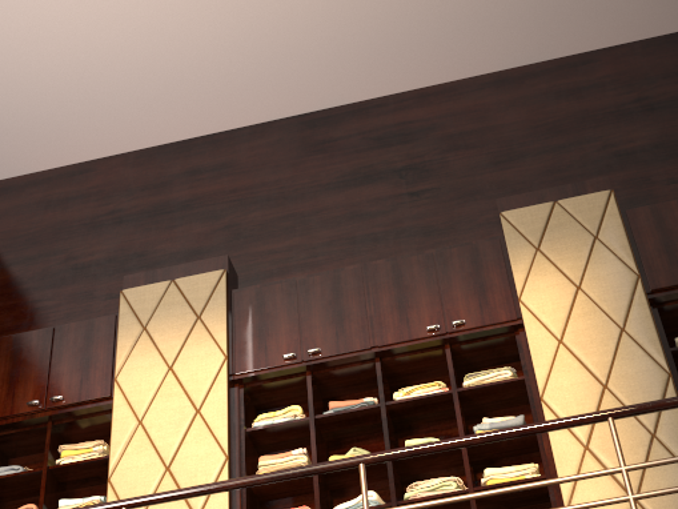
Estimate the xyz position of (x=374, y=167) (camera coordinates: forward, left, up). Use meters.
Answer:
(7.15, -0.22, 0.53)

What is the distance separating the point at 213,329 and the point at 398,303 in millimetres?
971

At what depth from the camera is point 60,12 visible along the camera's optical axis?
6.88 metres

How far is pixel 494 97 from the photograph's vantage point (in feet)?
23.9

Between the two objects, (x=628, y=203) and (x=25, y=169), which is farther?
(x=25, y=169)

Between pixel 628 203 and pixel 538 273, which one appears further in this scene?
pixel 628 203

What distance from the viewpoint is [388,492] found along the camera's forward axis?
5.73 metres

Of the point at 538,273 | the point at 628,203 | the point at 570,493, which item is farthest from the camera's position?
the point at 628,203

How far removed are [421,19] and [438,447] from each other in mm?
3320

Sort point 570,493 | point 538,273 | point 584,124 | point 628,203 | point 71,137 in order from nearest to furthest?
1. point 570,493
2. point 538,273
3. point 628,203
4. point 584,124
5. point 71,137

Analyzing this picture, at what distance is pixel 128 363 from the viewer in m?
6.12

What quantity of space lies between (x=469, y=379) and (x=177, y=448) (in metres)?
1.46

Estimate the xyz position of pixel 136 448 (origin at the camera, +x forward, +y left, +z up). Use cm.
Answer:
(577, 98, -94)

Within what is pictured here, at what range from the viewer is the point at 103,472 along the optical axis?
6049mm

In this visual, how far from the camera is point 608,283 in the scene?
227 inches

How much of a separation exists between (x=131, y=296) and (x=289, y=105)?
5.98 feet

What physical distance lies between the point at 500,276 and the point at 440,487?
1.17 metres

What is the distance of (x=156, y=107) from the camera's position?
7.47 metres

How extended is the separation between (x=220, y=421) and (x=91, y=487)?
89cm

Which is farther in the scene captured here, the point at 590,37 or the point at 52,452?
the point at 590,37

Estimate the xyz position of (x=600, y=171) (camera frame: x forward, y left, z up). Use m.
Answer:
(6.73, -1.49, 0.48)

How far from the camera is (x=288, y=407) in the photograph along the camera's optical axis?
6181mm

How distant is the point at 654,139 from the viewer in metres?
6.79
